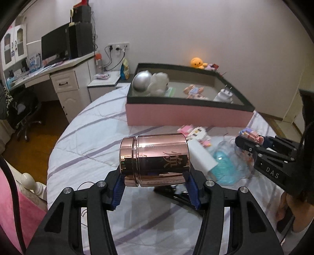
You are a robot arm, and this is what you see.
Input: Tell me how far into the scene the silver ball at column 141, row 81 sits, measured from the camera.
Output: 19.5 cm
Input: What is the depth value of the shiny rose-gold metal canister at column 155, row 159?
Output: 8.7 cm
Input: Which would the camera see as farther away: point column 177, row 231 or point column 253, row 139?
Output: point column 253, row 139
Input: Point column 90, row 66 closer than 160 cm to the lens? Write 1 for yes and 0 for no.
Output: 1
